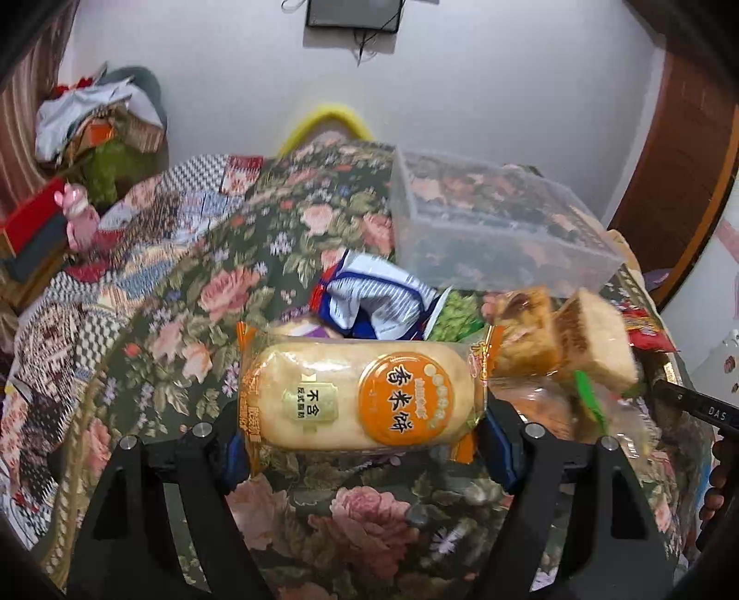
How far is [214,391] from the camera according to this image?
16.9 cm

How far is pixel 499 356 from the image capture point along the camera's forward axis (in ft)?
0.56

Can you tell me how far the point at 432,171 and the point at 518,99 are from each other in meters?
1.39

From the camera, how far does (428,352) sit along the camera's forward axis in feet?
0.28

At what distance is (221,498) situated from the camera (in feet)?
0.15

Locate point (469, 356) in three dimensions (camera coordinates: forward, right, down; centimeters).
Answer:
(9.0, 3.3, 1.9)

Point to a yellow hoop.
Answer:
(328, 120)

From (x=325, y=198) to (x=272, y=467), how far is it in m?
0.28

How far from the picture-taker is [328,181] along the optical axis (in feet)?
1.17

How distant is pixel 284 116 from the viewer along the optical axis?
3.592 feet

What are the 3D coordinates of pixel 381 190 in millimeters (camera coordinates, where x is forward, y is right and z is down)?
(350, 14, -141)

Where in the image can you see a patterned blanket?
[69,323]

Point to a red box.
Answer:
(33, 226)

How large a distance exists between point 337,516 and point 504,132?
168.9 cm

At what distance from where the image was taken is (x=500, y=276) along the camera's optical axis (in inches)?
9.24

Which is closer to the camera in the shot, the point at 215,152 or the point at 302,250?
the point at 302,250

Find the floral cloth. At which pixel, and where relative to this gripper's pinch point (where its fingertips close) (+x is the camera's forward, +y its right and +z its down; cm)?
(277, 231), offset (14.5, -9.5, -10.5)

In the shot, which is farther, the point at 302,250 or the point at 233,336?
the point at 302,250

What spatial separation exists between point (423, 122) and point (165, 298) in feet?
4.49

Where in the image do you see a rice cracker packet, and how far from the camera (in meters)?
[360,397], 0.077 meters

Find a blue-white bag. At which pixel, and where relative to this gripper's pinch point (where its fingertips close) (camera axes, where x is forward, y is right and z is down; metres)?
(374, 295), offset (0.056, 0.003, -0.037)

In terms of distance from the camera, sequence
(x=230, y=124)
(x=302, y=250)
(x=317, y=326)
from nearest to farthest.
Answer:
(x=317, y=326) < (x=302, y=250) < (x=230, y=124)

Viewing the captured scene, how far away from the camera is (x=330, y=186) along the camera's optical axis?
34.5 centimetres
